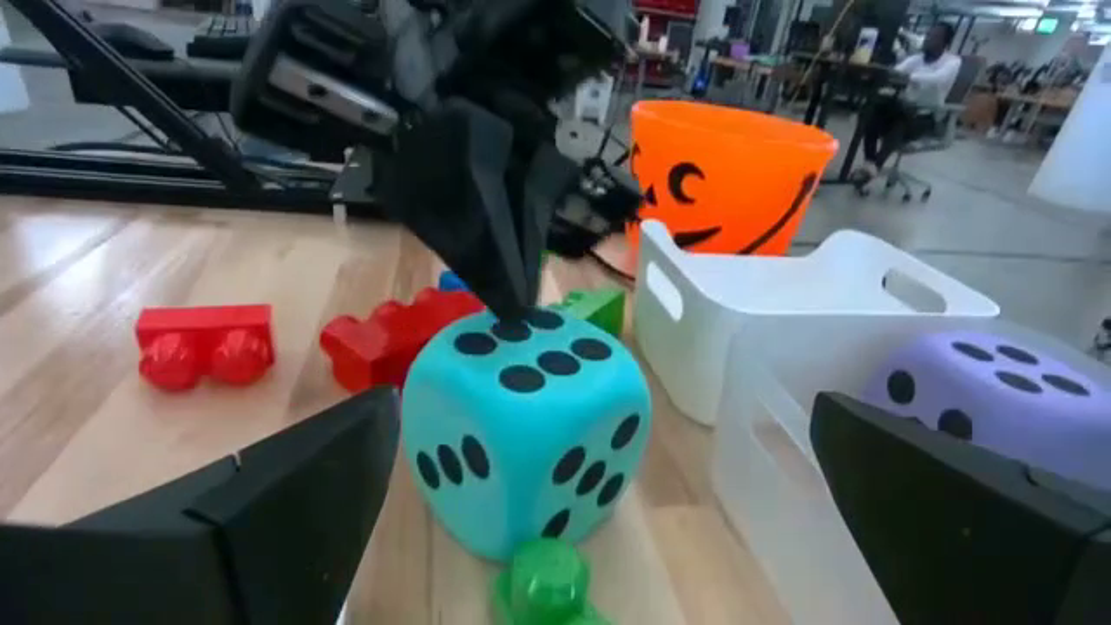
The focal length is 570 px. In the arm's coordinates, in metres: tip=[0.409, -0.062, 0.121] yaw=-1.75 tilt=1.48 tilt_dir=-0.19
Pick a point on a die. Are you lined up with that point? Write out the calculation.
Die: at (526, 426)
Going straight down, the gripper lands: below the image
Gap right in the image: about -0.015 m
Gap up in the image: about 0.057 m
Image right, in the arm's axes = (cos(yaw), sin(yaw)) = (cos(-1.75), sin(-1.75)) = (-0.178, -0.984)
Image up, in the arm's axes = (-sin(yaw), cos(yaw)) = (0.984, -0.178)
Move = gap right * image right + gap up * image up = -0.015 * (-0.178, -0.984) + 0.057 * (0.984, -0.178) = (0.059, 0.005) m
Target = tip + move = (0.409, -0.062) + (0.059, 0.005) = (0.468, -0.057) m
Length of the move = sqrt(0.059^2 + 0.005^2) = 0.059 m
Lined up (within 0.02 m)? 0.059 >= 0.02, so no
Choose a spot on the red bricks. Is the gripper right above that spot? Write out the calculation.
Red bricks: at (403, 334)
Going straight down, the gripper lands: below the image
Gap right in the image: about -0.088 m
Gap up in the image: about 0.192 m
Image right, in the arm's axes = (cos(yaw), sin(yaw)) = (cos(-1.75), sin(-1.75)) = (-0.178, -0.984)
Image up, in the arm's axes = (-sin(yaw), cos(yaw)) = (0.984, -0.178)
Move = gap right * image right + gap up * image up = -0.088 * (-0.178, -0.984) + 0.192 * (0.984, -0.178) = (0.205, 0.052) m
Target = tip + move = (0.409, -0.062) + (0.205, 0.052) = (0.614, -0.010) m
Length of the move = sqrt(0.205^2 + 0.052^2) = 0.211 m
Lined up (within 0.02 m)? 0.211 >= 0.02, so no
